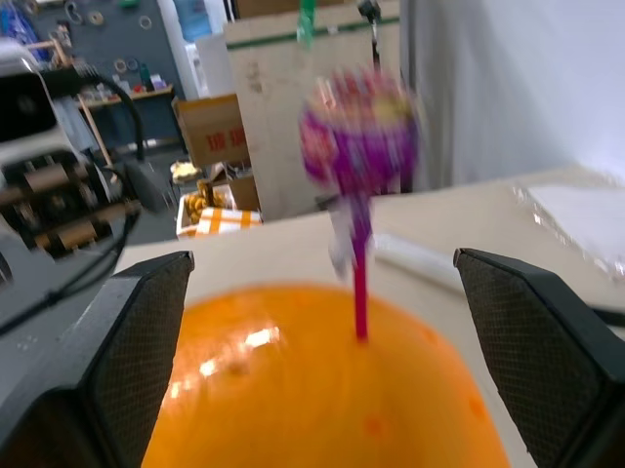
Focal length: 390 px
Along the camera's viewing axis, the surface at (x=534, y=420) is 7 centimeters out.
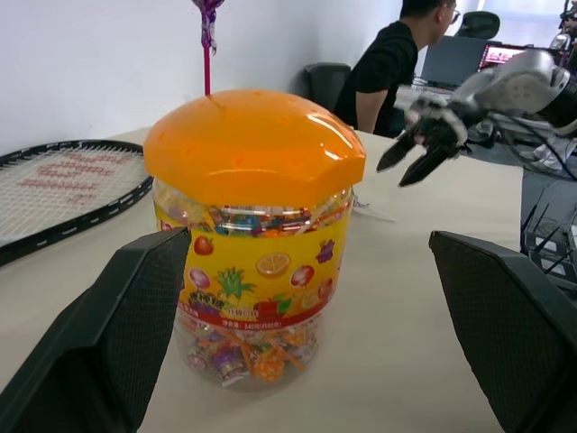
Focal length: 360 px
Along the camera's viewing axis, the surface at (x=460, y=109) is 41 centimeters out.
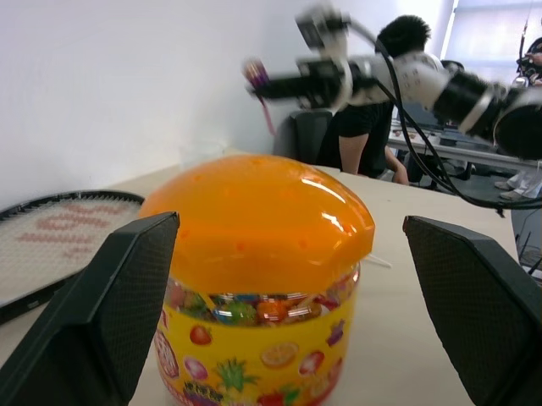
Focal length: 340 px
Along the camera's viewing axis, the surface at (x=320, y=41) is 37 centimeters out.
